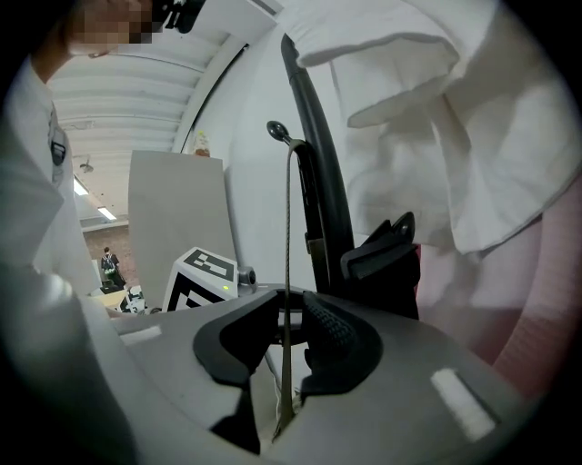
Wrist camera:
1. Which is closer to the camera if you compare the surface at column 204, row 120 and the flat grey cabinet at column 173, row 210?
The flat grey cabinet at column 173, row 210 is closer.
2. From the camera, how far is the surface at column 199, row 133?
Close to 53.1 centimetres.
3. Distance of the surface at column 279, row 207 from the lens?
It's about 43.8 centimetres away.
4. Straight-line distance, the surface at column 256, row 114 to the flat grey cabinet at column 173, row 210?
Estimated: 49.8 centimetres.
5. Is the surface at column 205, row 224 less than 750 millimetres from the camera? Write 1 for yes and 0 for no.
1
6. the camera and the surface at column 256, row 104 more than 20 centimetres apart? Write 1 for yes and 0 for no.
1
